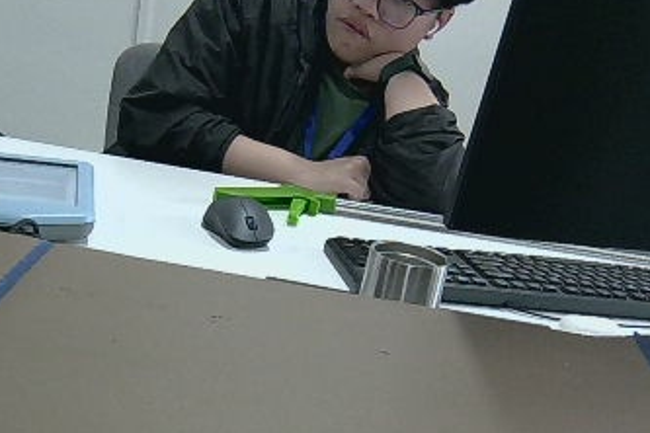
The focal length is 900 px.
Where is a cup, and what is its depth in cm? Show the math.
Location: (403, 270)
Endpoints: (365, 266), (444, 279)
Size in pixels = sqrt((444 - 365)**2 + (279 - 266)**2) = 80 px
Real size ~ 5.6 cm
Depth = focal length * real size / size in pixels = 900 * 5.6 / 80 = 63.0 cm
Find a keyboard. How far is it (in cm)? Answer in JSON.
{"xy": [498, 279], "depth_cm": 95.9}
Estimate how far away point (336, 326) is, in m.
0.554
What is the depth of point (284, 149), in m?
1.308
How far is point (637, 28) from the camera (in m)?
0.615
